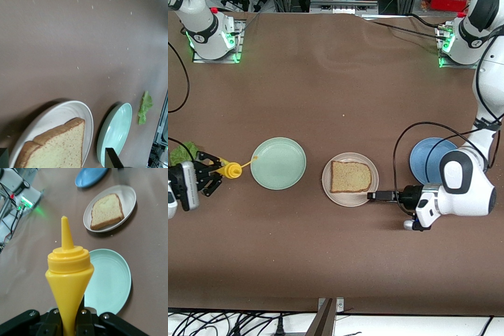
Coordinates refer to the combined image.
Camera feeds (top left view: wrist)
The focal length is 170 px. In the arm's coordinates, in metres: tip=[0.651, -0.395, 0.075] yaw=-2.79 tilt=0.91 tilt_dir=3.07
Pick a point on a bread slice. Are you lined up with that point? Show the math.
Bread slice: at (54, 160)
Spot straight below the gripper: (11, 121)
Offset right in the picture ≈ 0.048 m
Offset up in the picture ≈ -0.091 m
Picture right, in the arm's axes = (cos(yaw), sin(yaw)) = (cos(-2.79), sin(-2.79)) = (-0.939, -0.344)
Picture up, in the arm's axes = (-sin(yaw), cos(yaw)) = (0.344, -0.939)
Move = offset right × picture right + offset up × picture up = 0.048 × (-0.939, -0.344) + (-0.091) × (0.344, -0.939) = (-0.076, 0.069) m
New position = tip + move = (0.651, -0.395) + (-0.076, 0.069) = (0.575, -0.326) m
Length of the move = √((-0.076)² + 0.069²) = 0.103 m
Lined up (within 0.02 m)? 0.103 ≥ 0.02, so no
